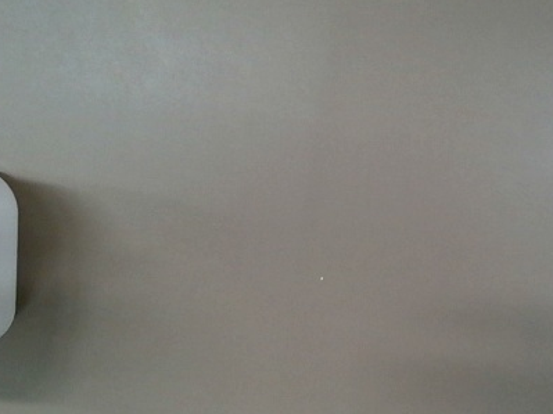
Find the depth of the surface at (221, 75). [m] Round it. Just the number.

0.57

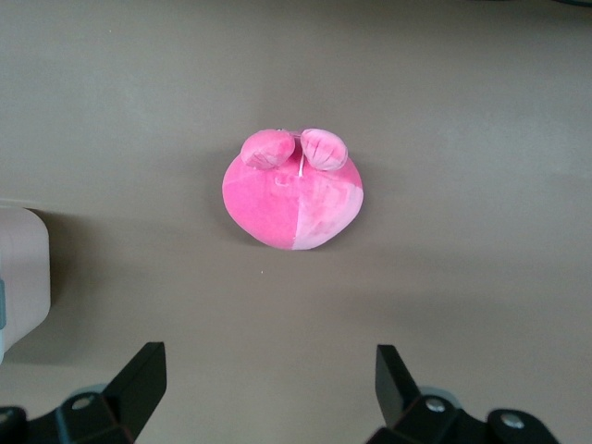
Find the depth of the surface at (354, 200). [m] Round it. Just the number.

0.46

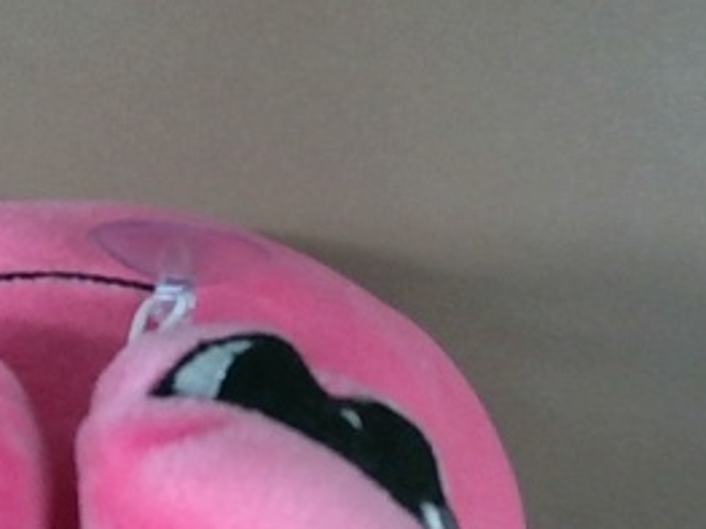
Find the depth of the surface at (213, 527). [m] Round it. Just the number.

0.10

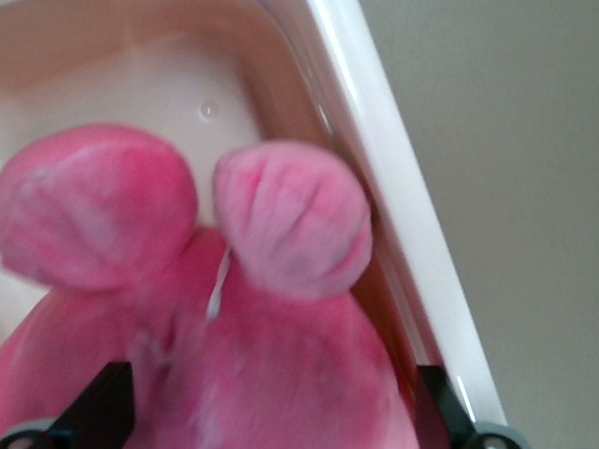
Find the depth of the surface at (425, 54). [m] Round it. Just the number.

0.25

